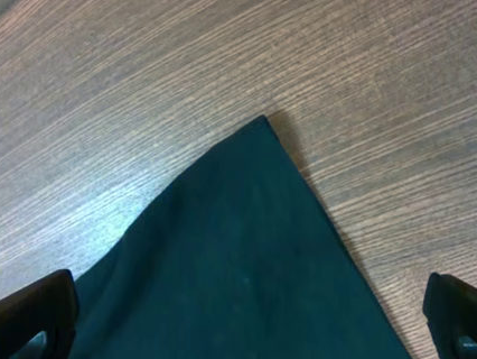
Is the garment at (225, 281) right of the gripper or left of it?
Left.
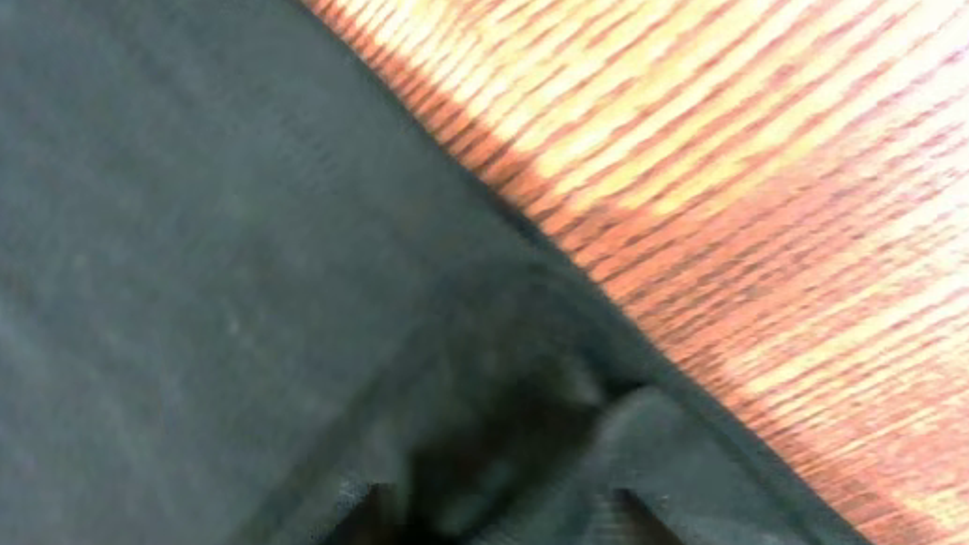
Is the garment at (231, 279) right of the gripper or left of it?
Left.
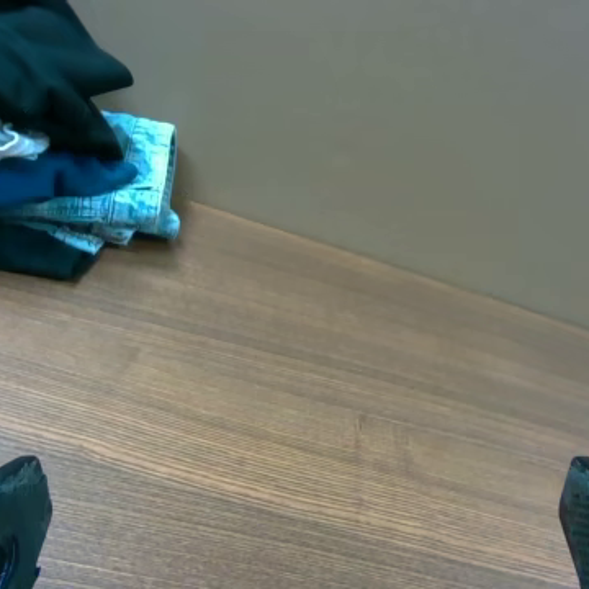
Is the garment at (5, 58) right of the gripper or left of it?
Left.
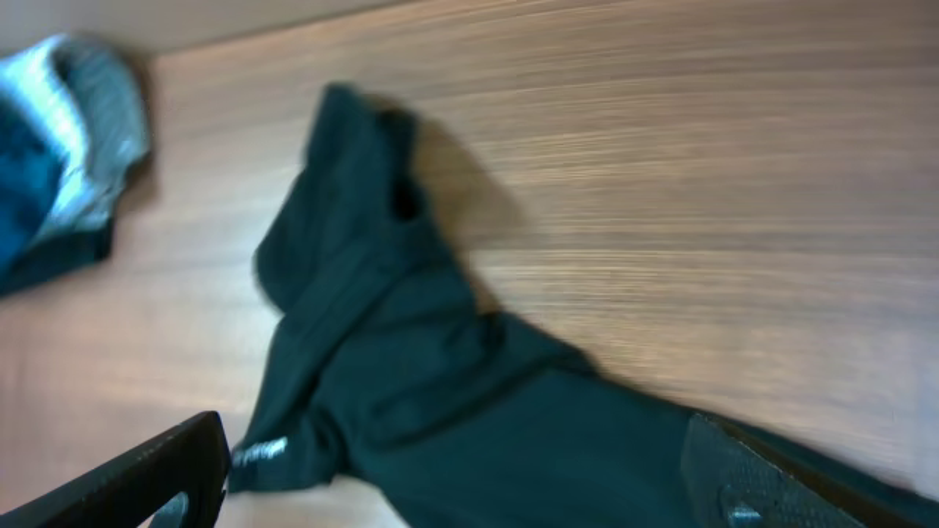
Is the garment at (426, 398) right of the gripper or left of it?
Left.
